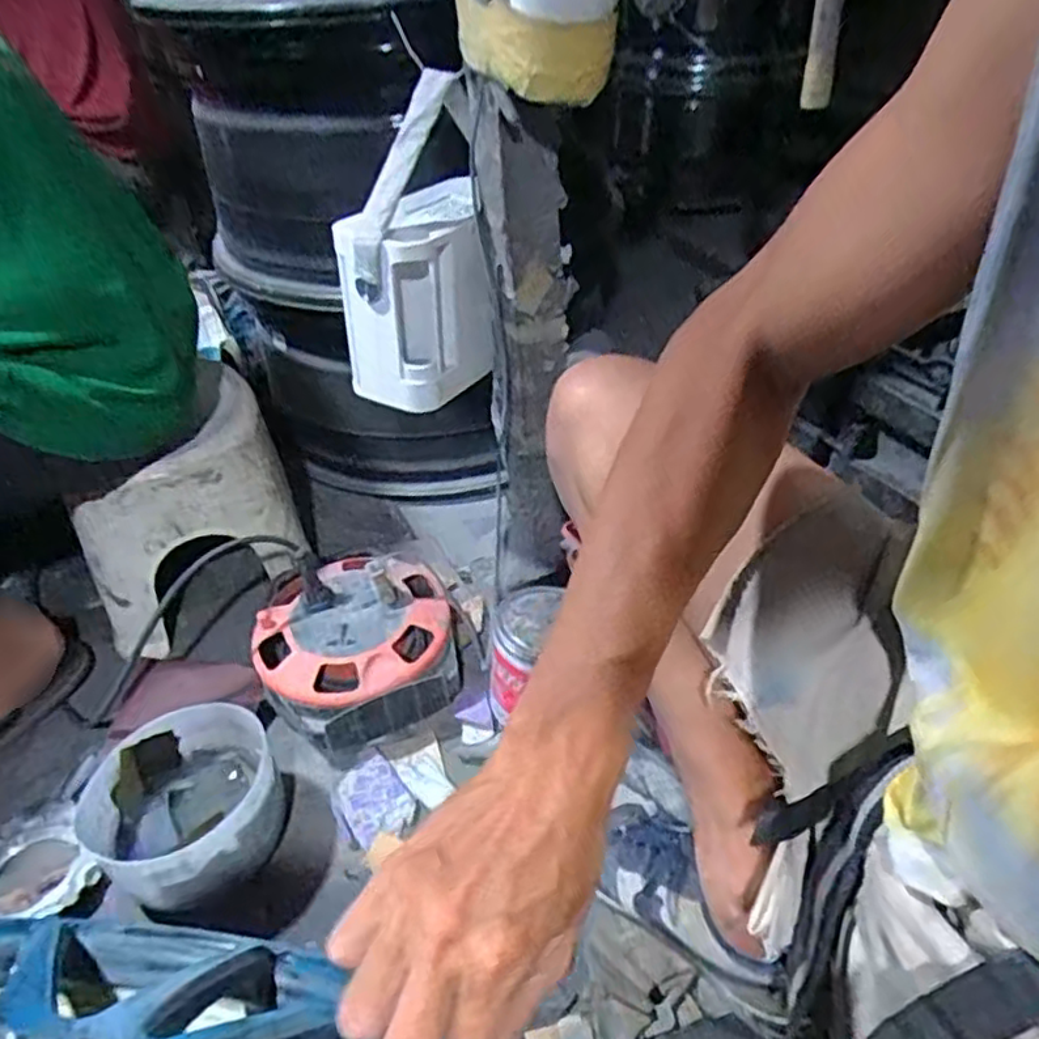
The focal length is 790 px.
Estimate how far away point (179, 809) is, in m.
0.659
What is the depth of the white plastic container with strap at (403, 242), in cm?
71.3
